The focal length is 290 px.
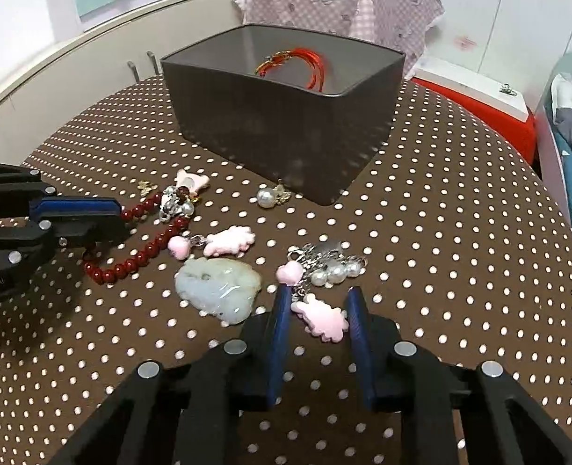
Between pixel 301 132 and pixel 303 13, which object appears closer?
pixel 301 132

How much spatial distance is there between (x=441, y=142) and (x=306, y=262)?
0.149 meters

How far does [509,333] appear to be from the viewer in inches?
4.24

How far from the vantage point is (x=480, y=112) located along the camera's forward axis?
3.095 feet

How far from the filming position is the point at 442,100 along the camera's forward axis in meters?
0.230

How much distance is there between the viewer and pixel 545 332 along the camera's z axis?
0.337ft

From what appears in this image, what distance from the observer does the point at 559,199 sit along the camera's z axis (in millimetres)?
595

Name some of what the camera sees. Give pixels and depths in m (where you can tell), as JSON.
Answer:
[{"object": "grey box", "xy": [272, 124], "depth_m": 0.140}, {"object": "red cord bracelet", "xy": [302, 64]}, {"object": "red cooler", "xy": [475, 110]}, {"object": "jade pendant", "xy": [219, 287], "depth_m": 0.128}, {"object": "pink bunny charm", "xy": [324, 319], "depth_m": 0.117}]

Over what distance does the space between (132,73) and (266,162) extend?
759mm

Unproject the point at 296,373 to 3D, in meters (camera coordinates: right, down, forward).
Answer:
(0.003, 0.058, 0.110)

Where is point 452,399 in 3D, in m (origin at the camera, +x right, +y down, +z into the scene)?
(0.043, 0.046, 0.059)

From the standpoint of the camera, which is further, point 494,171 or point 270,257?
point 494,171

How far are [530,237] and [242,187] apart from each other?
0.191m

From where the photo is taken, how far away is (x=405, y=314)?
0.121 m

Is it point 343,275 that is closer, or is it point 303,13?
point 343,275

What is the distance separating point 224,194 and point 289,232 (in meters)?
0.050

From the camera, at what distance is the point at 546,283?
119mm

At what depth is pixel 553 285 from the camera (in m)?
0.117
